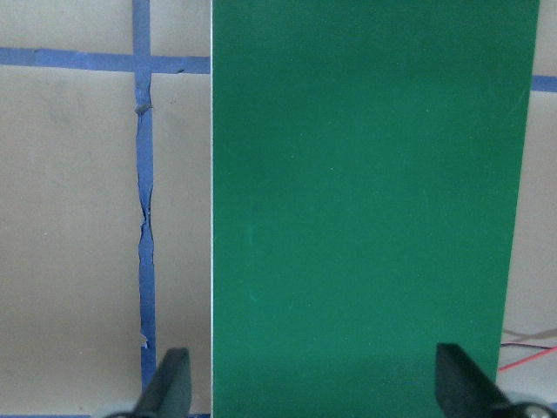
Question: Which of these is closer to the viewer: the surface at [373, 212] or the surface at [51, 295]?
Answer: The surface at [373, 212]

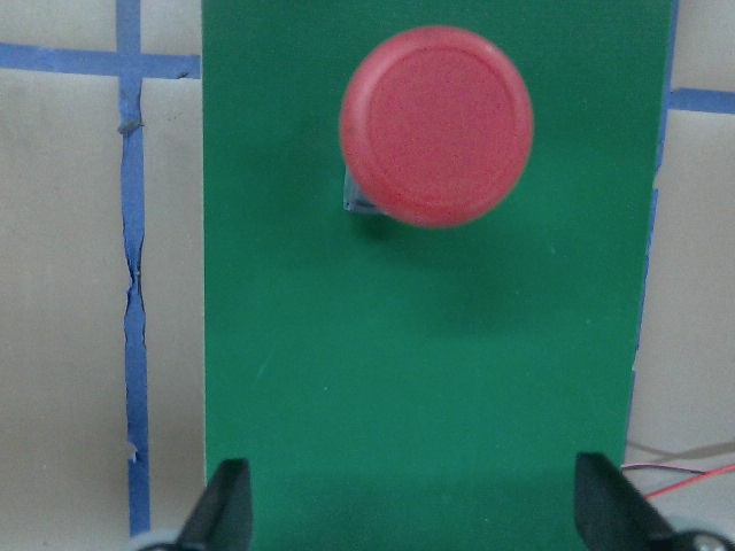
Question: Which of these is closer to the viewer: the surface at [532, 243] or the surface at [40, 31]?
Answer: The surface at [532, 243]

